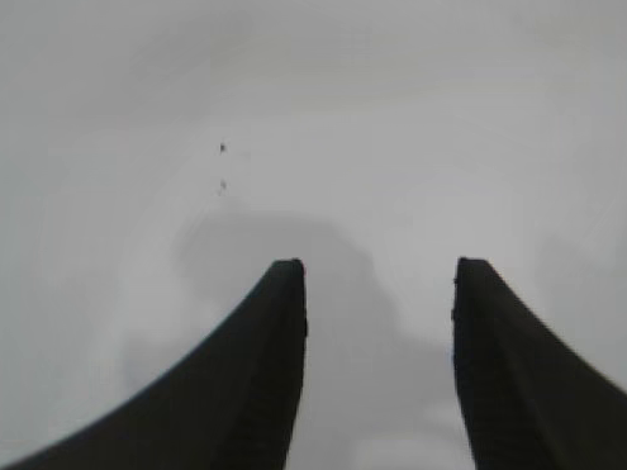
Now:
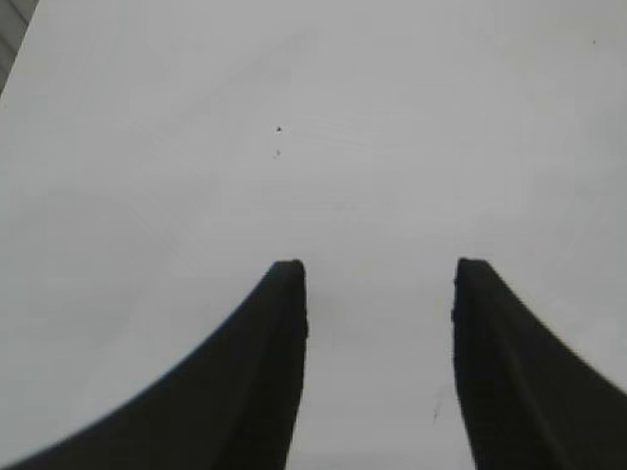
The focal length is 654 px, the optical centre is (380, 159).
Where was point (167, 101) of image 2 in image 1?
[66, 98]
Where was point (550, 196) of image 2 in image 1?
[563, 274]
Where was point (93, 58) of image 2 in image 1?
out of view
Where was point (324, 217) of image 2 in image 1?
hidden
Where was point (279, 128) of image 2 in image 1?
[220, 150]
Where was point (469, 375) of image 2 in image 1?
on the gripper
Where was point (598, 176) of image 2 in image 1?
[626, 245]
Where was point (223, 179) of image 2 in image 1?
[150, 228]
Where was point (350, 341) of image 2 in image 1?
[313, 464]
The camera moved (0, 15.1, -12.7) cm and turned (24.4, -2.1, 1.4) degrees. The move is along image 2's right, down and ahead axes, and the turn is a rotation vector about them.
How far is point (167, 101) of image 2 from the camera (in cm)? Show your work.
Match in image 1: (66, 98)
Lens distortion: small
With the camera's turn undone = (66, 98) rotated by (-24.4, 2.1, -1.4) degrees = (81, 392)
Disparity in y = 392 - 101 = 291 px
Pixels from centre = 392 - 159 = 233 px
Depth = (focal length * move down - pixels from centre * move ahead) / disparity = (654 * 15.1 - 233 * (-12.7)) / 291 = (9875.4 - (-2959.1)) / 291 = 12834.5 / 291 = 44.1 cm
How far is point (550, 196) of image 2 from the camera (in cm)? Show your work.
Match in image 1: (563, 274)
Lens distortion: small
With the camera's turn undone = (563, 274) rotated by (-24.4, 2.1, -1.4) degrees = (635, 604)
Disparity in y = 604 - 196 = 408 px
Pixels from centre = 604 - 159 = 445 px
Depth = (focal length * move down - pixels from centre * move ahead) / disparity = (654 * 15.1 - 445 * (-12.7)) / 408 = (9875.4 - (-5651.5)) / 408 = 15526.9 / 408 = 38.1 cm
